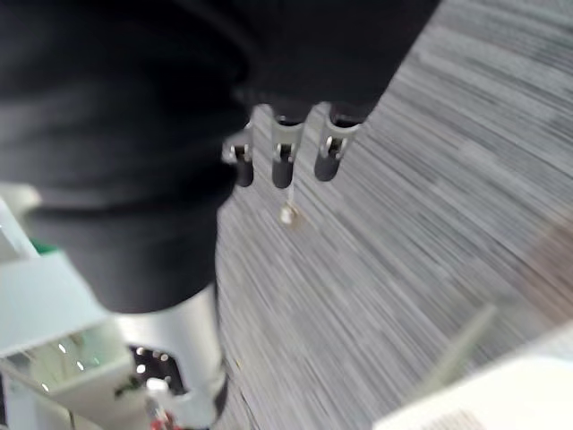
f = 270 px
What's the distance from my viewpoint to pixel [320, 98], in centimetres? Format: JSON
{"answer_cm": 7}
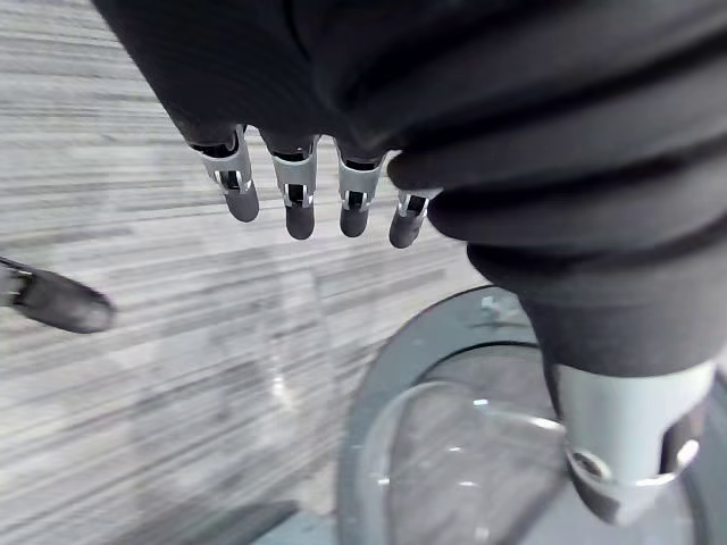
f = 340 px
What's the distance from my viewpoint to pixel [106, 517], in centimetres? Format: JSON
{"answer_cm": 48}
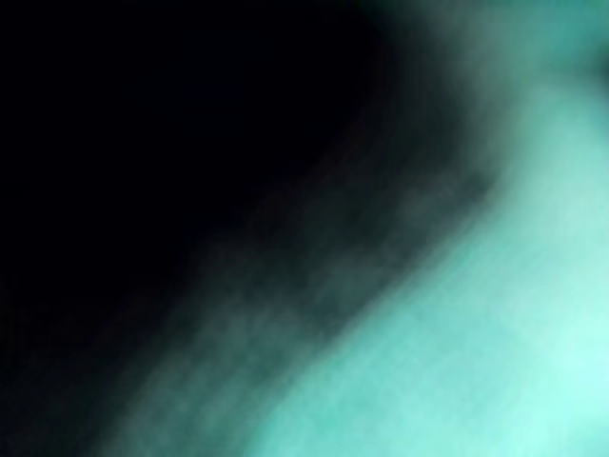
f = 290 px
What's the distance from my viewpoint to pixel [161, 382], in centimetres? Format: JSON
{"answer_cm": 5}
